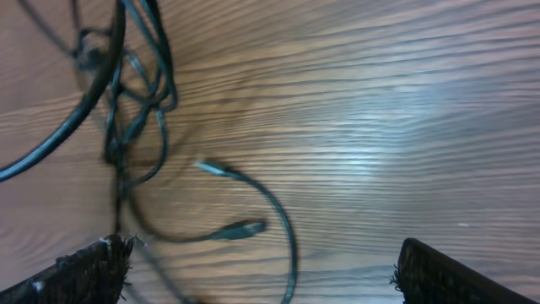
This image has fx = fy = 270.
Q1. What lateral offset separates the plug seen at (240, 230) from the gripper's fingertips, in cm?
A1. 2.3 centimeters to the left, more or less.

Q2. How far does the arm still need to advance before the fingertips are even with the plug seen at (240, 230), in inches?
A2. 4.2 inches ahead.

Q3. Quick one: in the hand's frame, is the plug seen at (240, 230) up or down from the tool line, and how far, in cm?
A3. It's 8.4 centimeters down in the gripper's frame.

